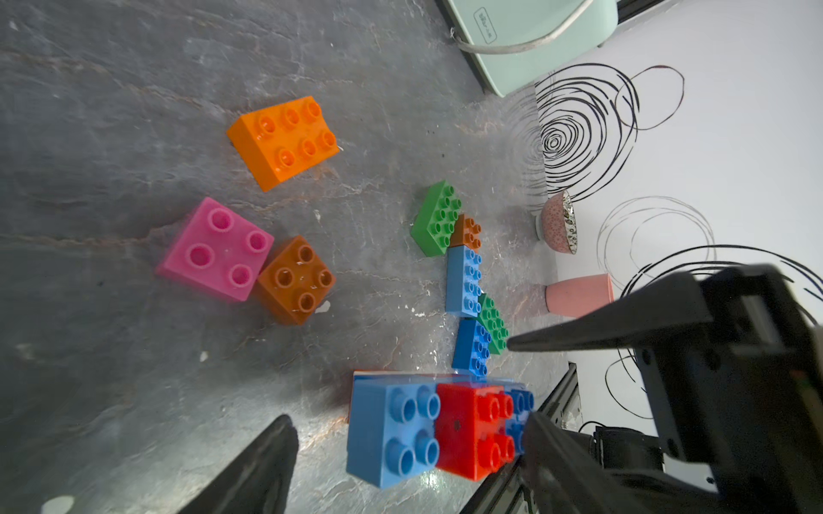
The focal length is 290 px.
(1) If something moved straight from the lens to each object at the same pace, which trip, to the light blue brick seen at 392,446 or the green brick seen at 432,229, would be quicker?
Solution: the light blue brick
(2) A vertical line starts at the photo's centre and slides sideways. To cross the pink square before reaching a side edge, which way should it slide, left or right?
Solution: left
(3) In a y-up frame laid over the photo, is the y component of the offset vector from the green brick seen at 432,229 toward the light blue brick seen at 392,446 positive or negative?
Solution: negative
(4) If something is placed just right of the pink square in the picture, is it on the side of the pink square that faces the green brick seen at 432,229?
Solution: yes
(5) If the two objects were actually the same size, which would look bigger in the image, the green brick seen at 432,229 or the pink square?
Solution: the pink square
